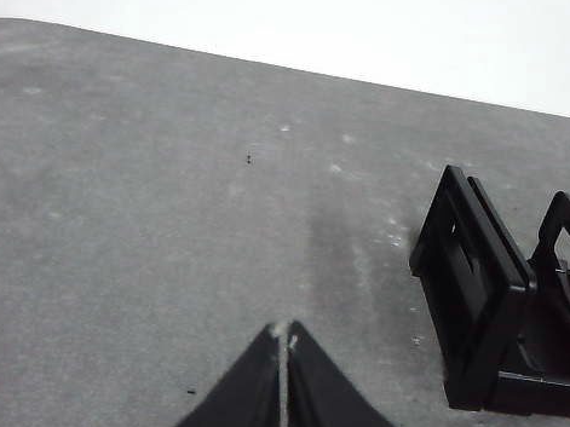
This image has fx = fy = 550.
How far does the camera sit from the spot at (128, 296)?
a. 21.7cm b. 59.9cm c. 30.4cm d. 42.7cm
c. 30.4cm
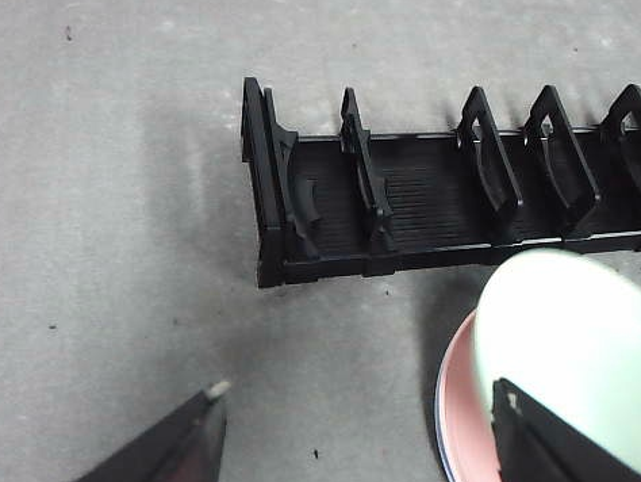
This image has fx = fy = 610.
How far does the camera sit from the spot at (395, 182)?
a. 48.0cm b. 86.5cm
a. 48.0cm
